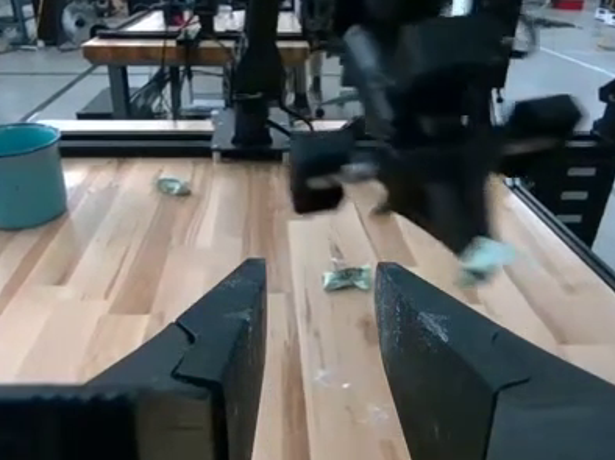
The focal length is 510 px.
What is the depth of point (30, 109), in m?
3.654
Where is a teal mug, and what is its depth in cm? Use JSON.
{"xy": [13, 201], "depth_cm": 56.9}
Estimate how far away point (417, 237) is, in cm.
58.2
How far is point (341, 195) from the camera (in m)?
0.344
